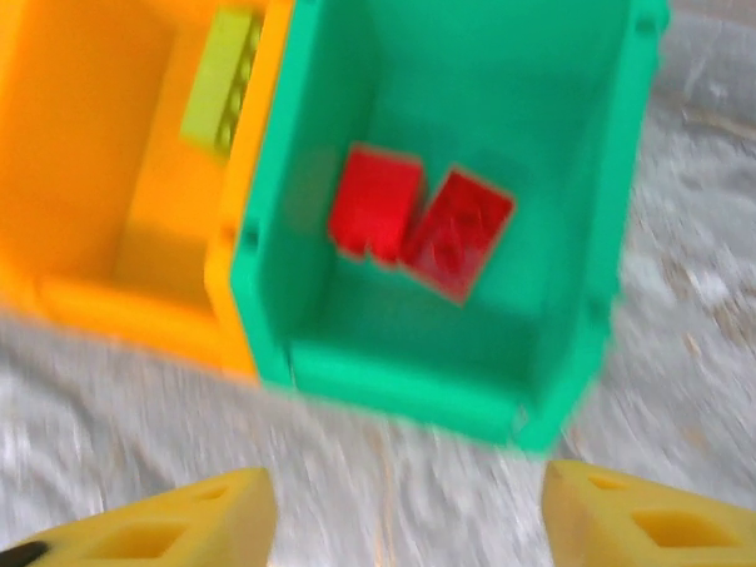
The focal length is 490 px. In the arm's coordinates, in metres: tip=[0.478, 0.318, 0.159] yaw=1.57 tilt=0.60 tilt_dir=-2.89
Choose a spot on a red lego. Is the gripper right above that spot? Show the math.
Red lego: pixel (452, 244)
Spot straight below the gripper: (449, 425)
Offset right in the image ≈ 0.004 m
Offset up in the image ≈ 0.073 m
Image right, in the arm's axes = (cos(yaw), sin(yaw)) = (cos(1.57), sin(1.57)) = (0.001, 1.000)
Image up, in the arm's axes = (-sin(yaw), cos(yaw)) = (-1.000, 0.001)
Move = offset right · image right + offset up · image up = 0.004 · (0.001, 1.000) + 0.073 · (-1.000, 0.001) = (-0.073, 0.004) m
Target = tip + move = (0.478, 0.318) + (-0.073, 0.004) = (0.405, 0.322) m
Length of the move = √((-0.073)² + 0.004²) = 0.073 m
Lined up (within 0.02 m)? 0.073 ≥ 0.02, so no
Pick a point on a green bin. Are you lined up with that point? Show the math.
Green bin: pixel (523, 93)
Spot straight below the gripper: (449, 425)
Offset right in the image ≈ 0.038 m
Offset up in the image ≈ 0.148 m
Image right, in the arm's axes = (cos(yaw), sin(yaw)) = (cos(1.57), sin(1.57)) = (0.001, 1.000)
Image up, in the arm's axes = (-sin(yaw), cos(yaw)) = (-1.000, 0.001)
Move = offset right · image right + offset up · image up = 0.038 · (0.001, 1.000) + 0.148 · (-1.000, 0.001) = (-0.148, 0.038) m
Target = tip + move = (0.478, 0.318) + (-0.148, 0.038) = (0.330, 0.356) m
Length of the move = √((-0.148)² + 0.038²) = 0.153 m
Lined up (within 0.02 m)? 0.153 ≥ 0.02, so no
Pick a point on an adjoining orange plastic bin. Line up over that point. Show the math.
Adjoining orange plastic bin: pixel (120, 215)
Spot straight below the gripper: (449, 425)
Offset right in the image ≈ -0.170 m
Offset up in the image ≈ 0.104 m
Image right, in the arm's axes = (cos(yaw), sin(yaw)) = (cos(1.57), sin(1.57)) = (0.001, 1.000)
Image up, in the arm's axes = (-sin(yaw), cos(yaw)) = (-1.000, 0.001)
Move = offset right · image right + offset up · image up = -0.170 · (0.001, 1.000) + 0.104 · (-1.000, 0.001) = (-0.104, -0.170) m
Target = tip + move = (0.478, 0.318) + (-0.104, -0.170) = (0.374, 0.148) m
Length of the move = √((-0.104)² + (-0.170)²) = 0.199 m
Lined up already (within 0.02 m)? 0.199 ≥ 0.02, so no
